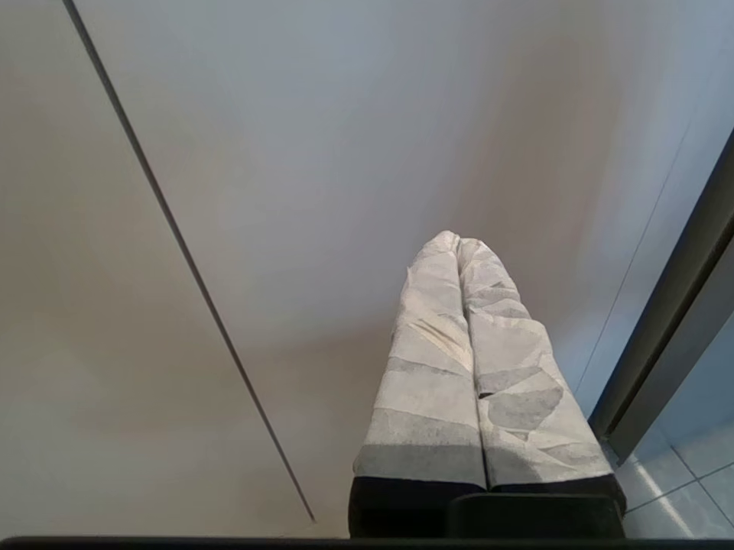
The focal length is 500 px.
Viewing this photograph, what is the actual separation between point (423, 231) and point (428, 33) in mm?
169

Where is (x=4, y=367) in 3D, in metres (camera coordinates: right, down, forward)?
(-0.280, 0.072, 0.410)

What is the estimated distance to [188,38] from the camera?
285 millimetres

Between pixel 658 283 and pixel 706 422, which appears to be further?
pixel 706 422

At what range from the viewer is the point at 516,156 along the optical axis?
42.0 cm

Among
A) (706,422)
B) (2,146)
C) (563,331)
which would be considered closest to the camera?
(2,146)

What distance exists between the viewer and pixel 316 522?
0.846 m

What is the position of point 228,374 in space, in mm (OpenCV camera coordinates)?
(-135, 98, 502)

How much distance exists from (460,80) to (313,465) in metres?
0.553

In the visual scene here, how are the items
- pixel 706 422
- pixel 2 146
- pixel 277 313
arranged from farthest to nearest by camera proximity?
pixel 706 422
pixel 277 313
pixel 2 146

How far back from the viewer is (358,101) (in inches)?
13.31

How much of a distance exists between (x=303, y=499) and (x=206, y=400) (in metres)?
0.336

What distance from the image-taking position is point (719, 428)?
1.026 meters

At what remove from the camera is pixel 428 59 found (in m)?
0.333

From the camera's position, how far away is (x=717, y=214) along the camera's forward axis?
1.947ft

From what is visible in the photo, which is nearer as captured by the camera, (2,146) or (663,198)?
(2,146)

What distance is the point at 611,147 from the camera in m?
0.458

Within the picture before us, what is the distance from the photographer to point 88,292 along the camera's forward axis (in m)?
0.386

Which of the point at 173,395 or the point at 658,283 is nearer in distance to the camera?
the point at 173,395

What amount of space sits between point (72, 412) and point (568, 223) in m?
0.514

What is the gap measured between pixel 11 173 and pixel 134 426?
0.291 metres

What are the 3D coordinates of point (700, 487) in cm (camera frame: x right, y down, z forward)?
(69.8, 44.7, 96.6)

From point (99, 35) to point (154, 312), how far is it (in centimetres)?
21.5
